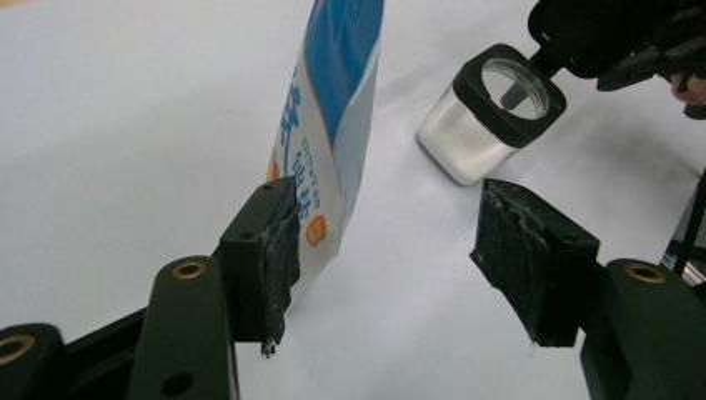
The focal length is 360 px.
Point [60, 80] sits 9.9 inches from the camera.
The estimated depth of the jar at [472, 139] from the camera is 10.7 inches.
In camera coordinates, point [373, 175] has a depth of 11.5 inches.
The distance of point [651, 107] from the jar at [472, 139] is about 14.1 inches.
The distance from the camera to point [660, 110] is 18.2 inches.
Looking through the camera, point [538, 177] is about 13.6 inches away.
